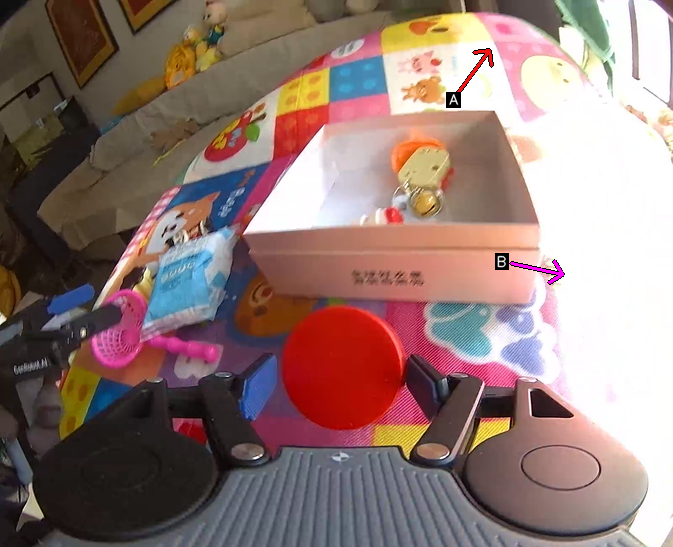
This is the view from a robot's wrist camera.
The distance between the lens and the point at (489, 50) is thirty-eight centimetres.
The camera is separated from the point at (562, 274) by twenty centimetres.
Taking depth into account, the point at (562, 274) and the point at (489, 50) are forty-four centimetres apart.
